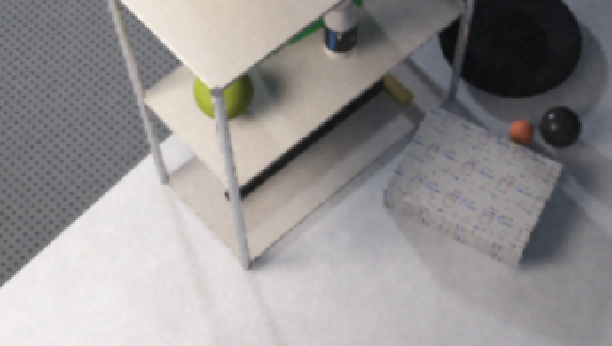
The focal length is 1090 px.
From the lens, the box near 472,185 is about 1.61 meters away.
Of the ball near 561,126 and the bottle near 341,31, the camera is farther from the ball.
The real-world distance between the bottle near 341,31 and the box near 472,185 is approximately 0.34 meters.
The spot at 137,55 is at a depth of 2.79 meters.
The depth of the spot at 584,47 is 1.79 meters.
The vector from the ball near 561,126 to the spot at 584,47 has a length of 0.21 meters.
From the lens, the spot at 164,38 is about 1.21 meters away.
